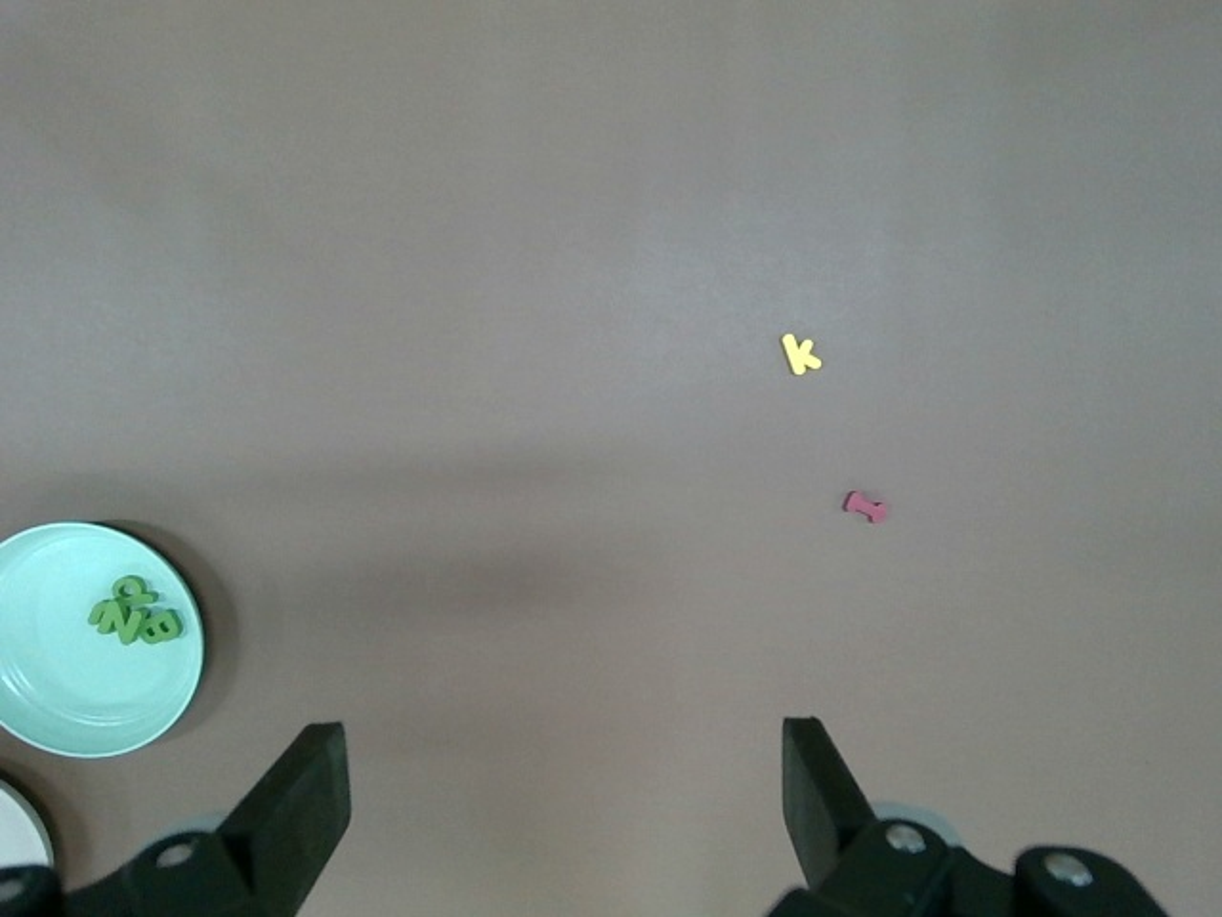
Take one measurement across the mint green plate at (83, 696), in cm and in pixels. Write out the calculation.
Actual span ≈ 19.6 cm
Edges: (102, 526), (102, 755)
Span in pixels = 755 − 526 = 229 px
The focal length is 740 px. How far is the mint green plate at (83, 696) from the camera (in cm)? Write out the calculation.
Depth = focal length × actual span / span in pixels = 740 × 19.6 / 229 = 63.3 cm
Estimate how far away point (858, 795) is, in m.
0.118
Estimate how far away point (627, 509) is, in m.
0.608
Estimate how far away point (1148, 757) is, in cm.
63.2
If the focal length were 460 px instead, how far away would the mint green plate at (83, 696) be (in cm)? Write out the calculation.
Depth = focal length × actual span / span in pixels = 460 × 19.6 / 229 = 39.4 cm
